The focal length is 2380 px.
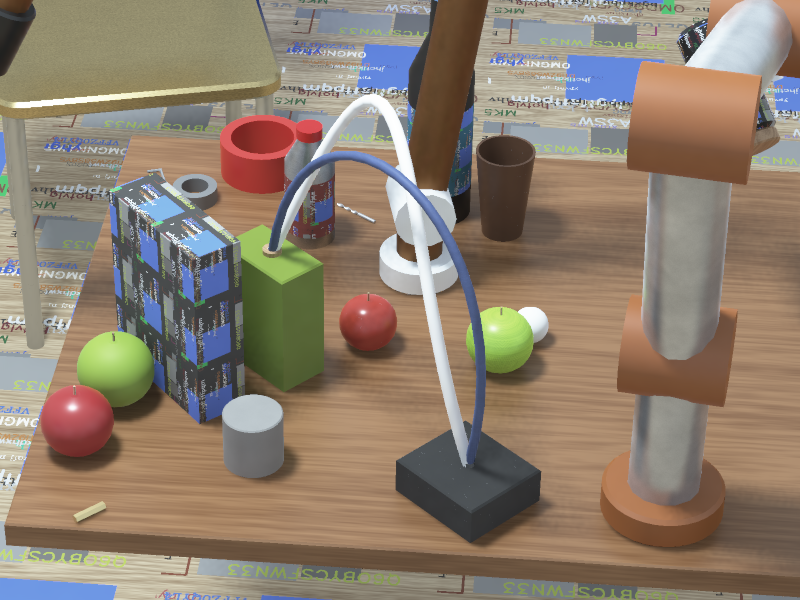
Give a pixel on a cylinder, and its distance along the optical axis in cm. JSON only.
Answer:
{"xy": [253, 436], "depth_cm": 237.5}

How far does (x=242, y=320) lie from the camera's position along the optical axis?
244.1cm

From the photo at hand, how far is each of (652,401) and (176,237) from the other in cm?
50.6

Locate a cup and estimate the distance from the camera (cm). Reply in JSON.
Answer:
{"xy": [504, 185], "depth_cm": 270.6}

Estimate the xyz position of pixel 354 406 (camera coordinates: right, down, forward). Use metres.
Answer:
(-0.048, 0.112, 2.506)

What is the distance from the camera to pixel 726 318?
7.313 feet

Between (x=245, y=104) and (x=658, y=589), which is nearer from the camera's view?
(x=658, y=589)

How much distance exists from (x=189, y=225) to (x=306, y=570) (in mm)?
1108

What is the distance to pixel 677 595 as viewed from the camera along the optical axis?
3.38 meters

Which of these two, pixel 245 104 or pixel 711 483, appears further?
pixel 245 104

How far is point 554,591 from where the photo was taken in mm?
3380

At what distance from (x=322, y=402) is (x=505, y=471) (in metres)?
0.25

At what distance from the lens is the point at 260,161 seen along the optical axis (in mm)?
2809

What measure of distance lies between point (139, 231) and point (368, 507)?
0.37 metres

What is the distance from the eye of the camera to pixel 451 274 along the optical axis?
267.1cm

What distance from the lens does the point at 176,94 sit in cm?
359.8

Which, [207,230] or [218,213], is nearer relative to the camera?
[207,230]

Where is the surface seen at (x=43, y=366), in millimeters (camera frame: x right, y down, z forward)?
(-568, 106, 3790)

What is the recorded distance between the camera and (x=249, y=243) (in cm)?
249.6
